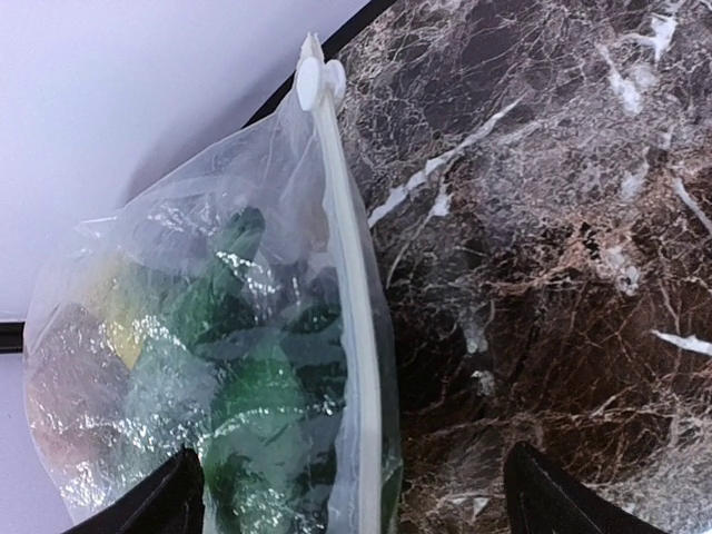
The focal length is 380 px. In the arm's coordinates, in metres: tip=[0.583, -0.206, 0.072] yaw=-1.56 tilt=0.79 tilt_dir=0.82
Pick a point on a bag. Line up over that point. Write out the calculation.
Bag: pixel (211, 319)
Going straight down, the gripper lands at: (355, 470)
Offset right in the picture: about -0.037 m
Offset up in the picture: about 0.041 m
Picture right, in the arm's axes = (cos(yaw), sin(yaw)) = (cos(-1.56), sin(-1.56)) = (0.011, -1.000)
Picture up, in the arm's axes = (-sin(yaw), cos(yaw)) = (1.000, 0.011)
Move = offset right * picture right + offset up * picture up = -0.037 * (0.011, -1.000) + 0.041 * (1.000, 0.011) = (0.041, 0.037) m
Goal = tip + move = (0.583, -0.206) + (0.041, 0.037) = (0.624, -0.169) m
Distance to move = sqrt(0.041^2 + 0.037^2) = 0.055 m
Lined up before moving (within 0.02 m)? 0.055 >= 0.02, so no
